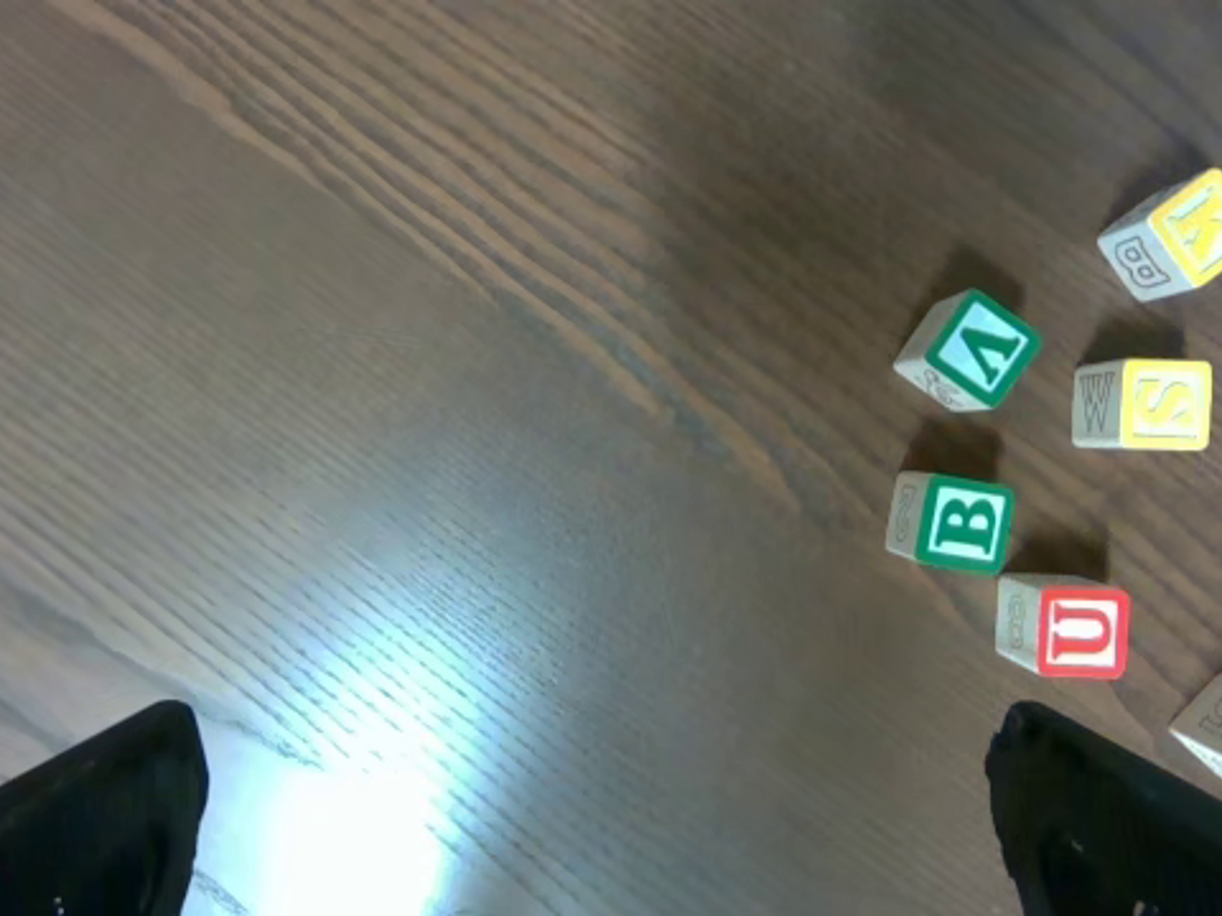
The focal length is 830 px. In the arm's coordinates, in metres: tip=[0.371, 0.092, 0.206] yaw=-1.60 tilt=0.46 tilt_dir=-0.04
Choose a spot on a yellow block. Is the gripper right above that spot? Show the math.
Yellow block: pixel (1207, 227)
Spot straight below the gripper: (582, 551)
Gap right in the picture: about 0.209 m
Gap up in the picture: about 0.114 m
Picture right, in the arm's axes = (cos(yaw), sin(yaw)) = (cos(-1.60), sin(-1.60)) = (-0.029, -1.000)
Picture up, in the arm's axes = (-sin(yaw), cos(yaw)) = (1.000, -0.029)
Move = gap right * picture right + gap up * picture up = 0.209 * (-0.029, -1.000) + 0.114 * (1.000, -0.029) = (0.108, -0.212) m
New position = tip + move = (0.371, 0.092) + (0.108, -0.212) = (0.479, -0.120) m
Distance to move = sqrt(0.108^2 + (-0.212)^2) = 0.238 m
Lined up (within 0.02 m)? 0.238 >= 0.02, so no
